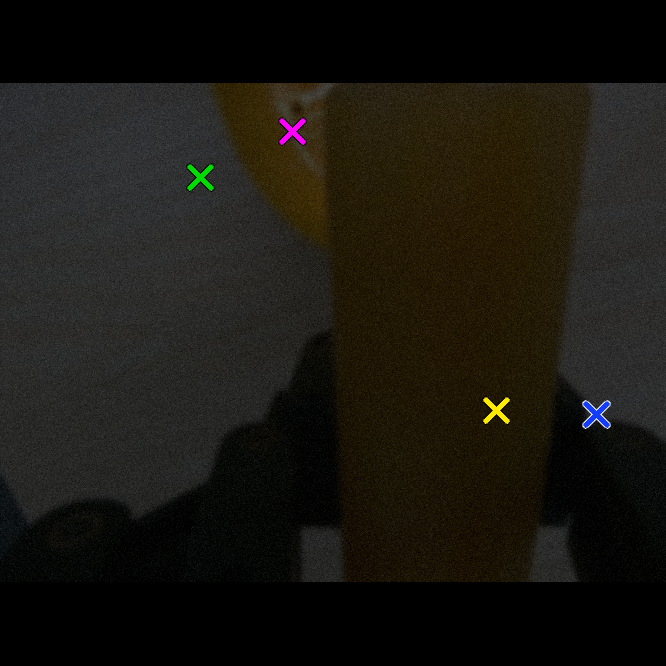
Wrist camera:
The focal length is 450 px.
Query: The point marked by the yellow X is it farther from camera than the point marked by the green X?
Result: no
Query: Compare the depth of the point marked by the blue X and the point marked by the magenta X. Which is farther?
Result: the point marked by the blue X
